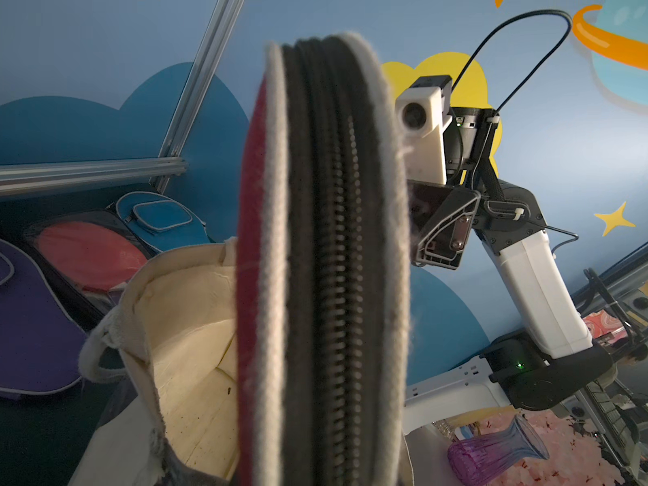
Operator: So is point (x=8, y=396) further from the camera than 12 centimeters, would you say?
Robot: yes
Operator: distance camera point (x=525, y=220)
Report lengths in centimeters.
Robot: 32.5
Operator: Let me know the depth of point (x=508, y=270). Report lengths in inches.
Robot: 13.8
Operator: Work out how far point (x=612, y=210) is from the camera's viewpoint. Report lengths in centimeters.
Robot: 59.0
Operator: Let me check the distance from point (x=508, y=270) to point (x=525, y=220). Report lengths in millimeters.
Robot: 62
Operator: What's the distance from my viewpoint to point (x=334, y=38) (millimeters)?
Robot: 71
